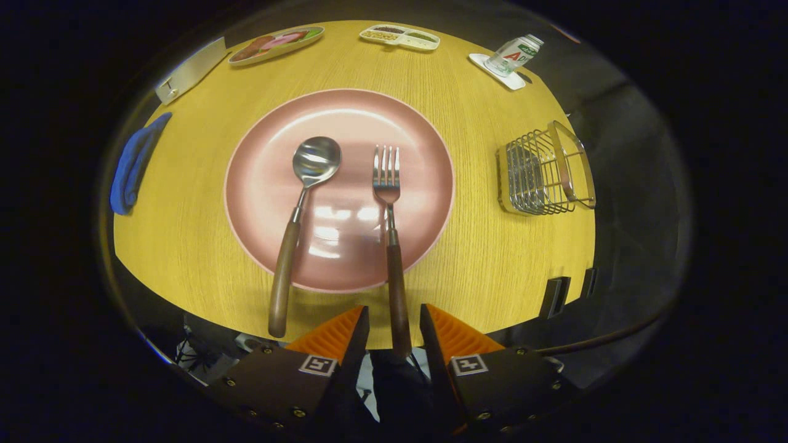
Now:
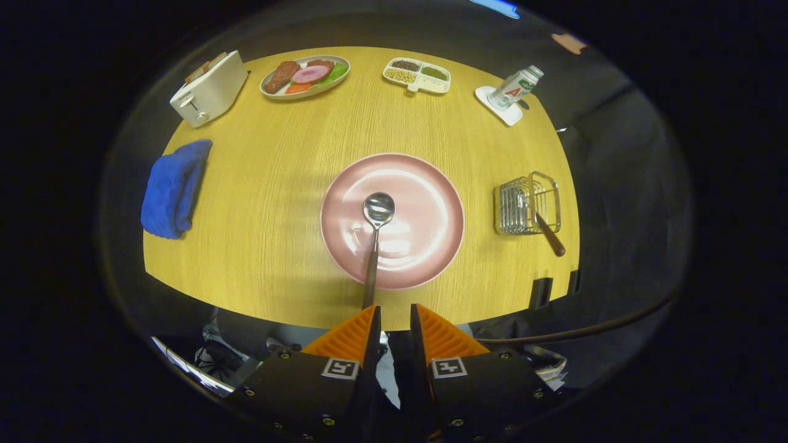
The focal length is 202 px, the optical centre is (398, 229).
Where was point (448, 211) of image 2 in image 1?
[429, 169]
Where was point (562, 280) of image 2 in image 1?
[577, 280]
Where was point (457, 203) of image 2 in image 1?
[443, 154]
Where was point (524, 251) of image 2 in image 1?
[538, 240]
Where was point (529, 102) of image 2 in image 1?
[531, 77]
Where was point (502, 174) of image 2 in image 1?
[506, 135]
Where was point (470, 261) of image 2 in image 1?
[465, 250]
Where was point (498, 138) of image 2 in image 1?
[499, 98]
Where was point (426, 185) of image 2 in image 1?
[397, 132]
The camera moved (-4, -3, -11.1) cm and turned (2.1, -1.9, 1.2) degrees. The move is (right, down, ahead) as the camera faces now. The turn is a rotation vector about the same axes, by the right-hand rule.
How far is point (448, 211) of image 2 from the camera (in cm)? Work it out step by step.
Same point in image 1: (429, 169)
Lens distortion: too large to triangulate
Depth: about 29.9 cm
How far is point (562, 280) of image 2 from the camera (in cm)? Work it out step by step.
Same point in image 1: (577, 280)
Lens distortion: too large to triangulate
Depth: about 36.6 cm
